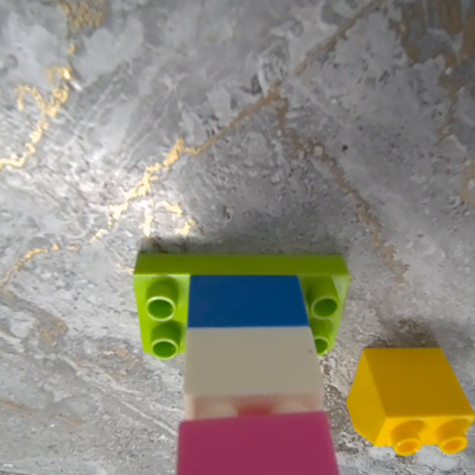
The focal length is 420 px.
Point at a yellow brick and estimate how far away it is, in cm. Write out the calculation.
Position in the image: (408, 403)
Endpoints: (410, 349), (411, 453)
Span in the image = √((411 - 410)² + (453 - 349)²) = 104 px
Physical span ≈ 3.5 cm
Depth = focal length × physical span / span in the image = 420 × 3.5 / 104 = 14.1 cm
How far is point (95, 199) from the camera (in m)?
0.11
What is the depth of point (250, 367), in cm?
9.8
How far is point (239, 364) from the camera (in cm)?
9.9
